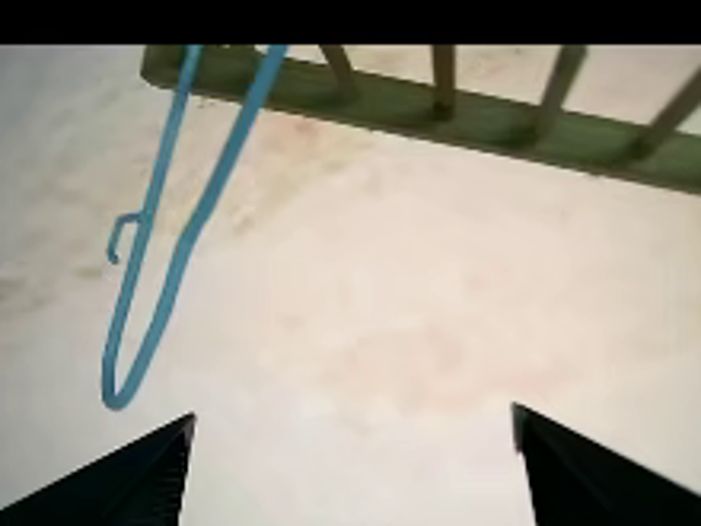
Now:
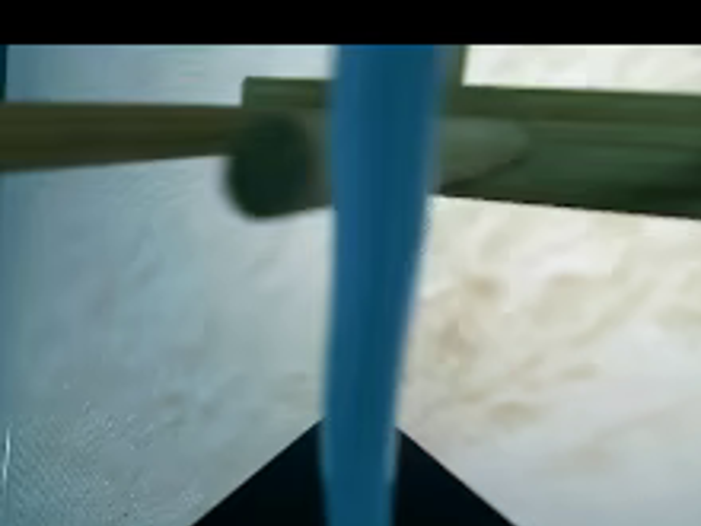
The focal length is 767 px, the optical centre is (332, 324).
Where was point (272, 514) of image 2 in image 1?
on the gripper
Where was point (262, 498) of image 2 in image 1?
on the gripper
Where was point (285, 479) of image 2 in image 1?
on the gripper
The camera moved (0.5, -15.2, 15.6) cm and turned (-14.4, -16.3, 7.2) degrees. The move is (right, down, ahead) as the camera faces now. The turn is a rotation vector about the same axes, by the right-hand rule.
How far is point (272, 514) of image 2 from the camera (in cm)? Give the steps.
Same point in image 1: it moves with the camera, so can't triangulate
Depth by eye ≈ 11.0 cm
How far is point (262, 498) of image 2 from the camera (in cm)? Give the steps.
Same point in image 1: it moves with the camera, so can't triangulate
Depth by eye ≈ 11.7 cm
